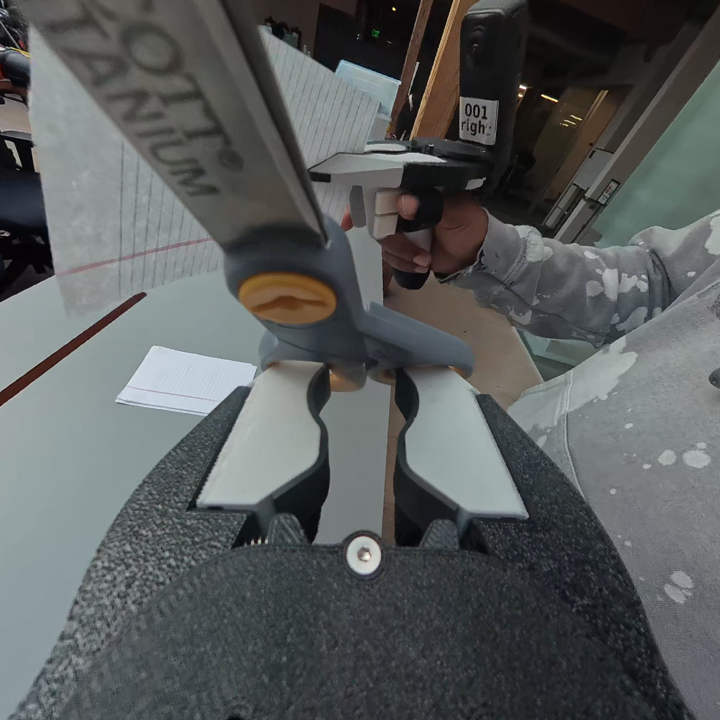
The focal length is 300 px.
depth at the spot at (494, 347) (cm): 238.6
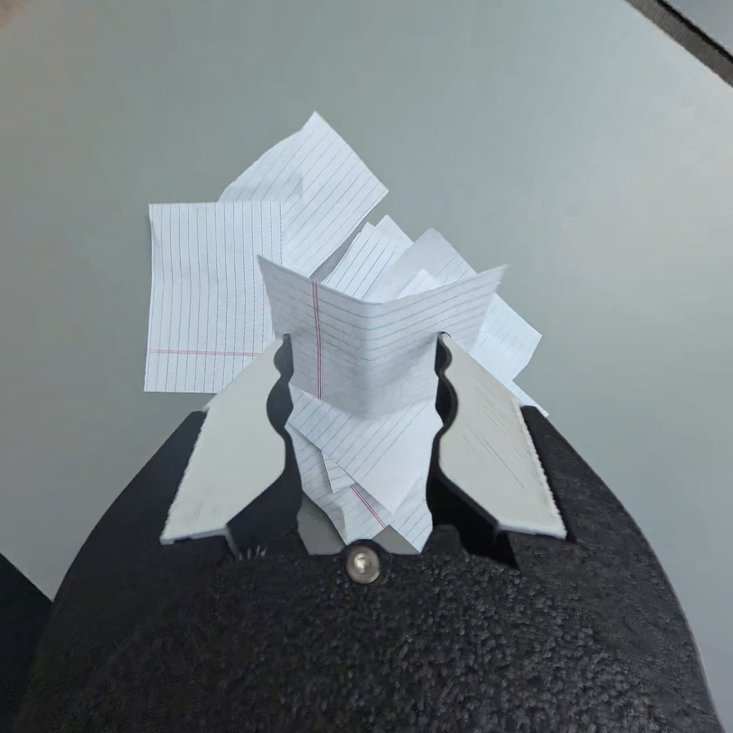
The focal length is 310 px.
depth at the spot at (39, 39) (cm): 22.2
